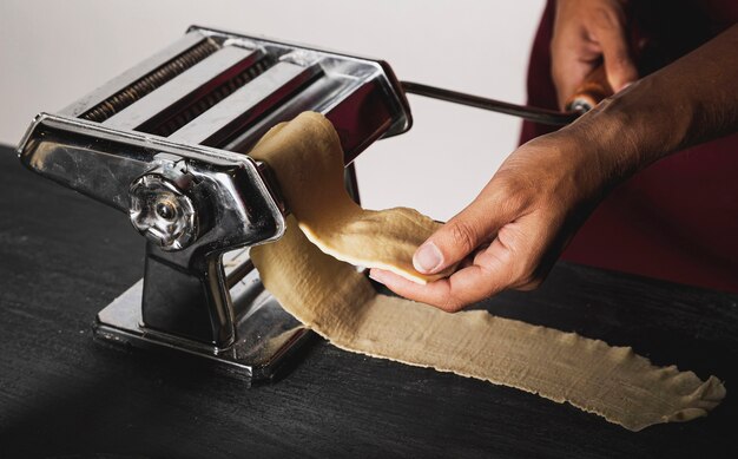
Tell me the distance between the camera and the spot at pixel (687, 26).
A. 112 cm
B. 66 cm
A
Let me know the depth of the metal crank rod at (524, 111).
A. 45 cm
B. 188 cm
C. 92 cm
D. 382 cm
C
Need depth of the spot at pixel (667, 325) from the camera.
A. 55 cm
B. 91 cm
B
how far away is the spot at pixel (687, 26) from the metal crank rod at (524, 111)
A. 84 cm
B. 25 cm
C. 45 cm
B
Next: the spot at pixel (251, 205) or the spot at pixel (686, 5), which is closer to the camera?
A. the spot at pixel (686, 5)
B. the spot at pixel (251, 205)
B
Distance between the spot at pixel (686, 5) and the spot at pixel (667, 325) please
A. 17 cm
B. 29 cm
B
